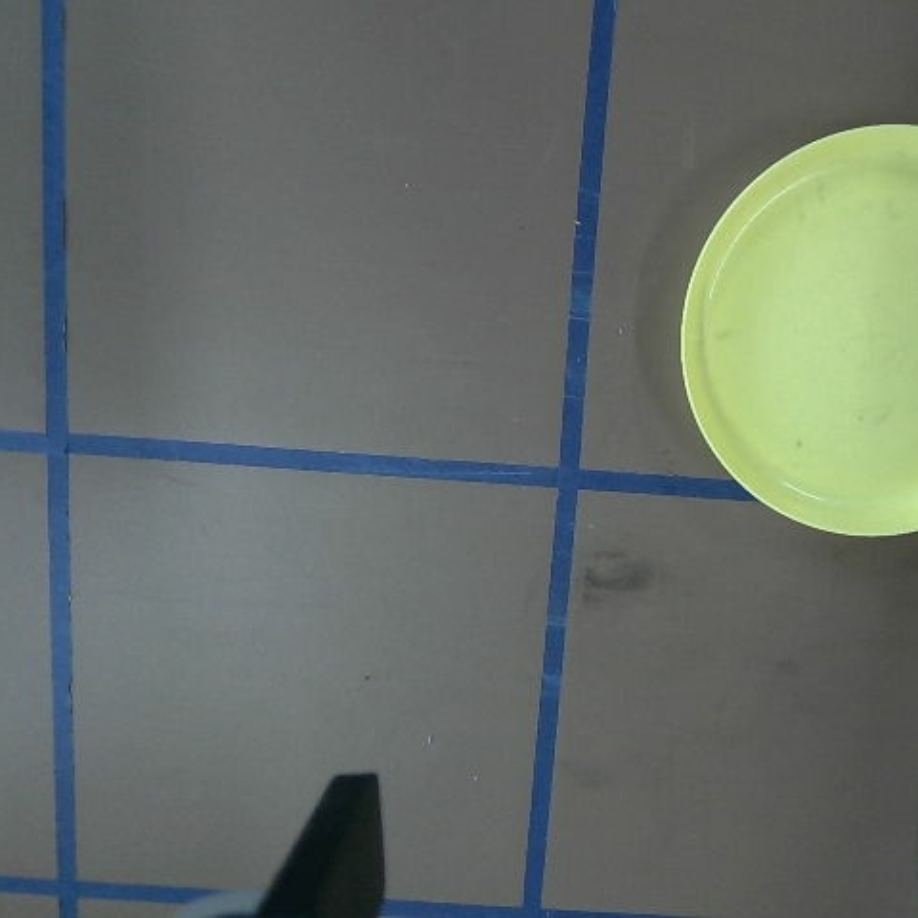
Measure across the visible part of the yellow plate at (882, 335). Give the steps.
Real size ~ 18.5 cm
Opposite edges: (882, 125), (882, 532)
Size in the image = 532 - 125 = 407 px
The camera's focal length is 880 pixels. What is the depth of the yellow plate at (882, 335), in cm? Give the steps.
Distance from the camera = focal length * real size / size in the image = 880 * 18.5 / 407 = 40.0 cm
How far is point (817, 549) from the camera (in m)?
0.438
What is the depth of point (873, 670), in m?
0.450
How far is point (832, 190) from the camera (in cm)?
40.3
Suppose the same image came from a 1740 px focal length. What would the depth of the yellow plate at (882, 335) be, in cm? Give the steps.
Distance from the camera = focal length * real size / size in the image = 1740 * 18.5 / 407 = 79.1 cm
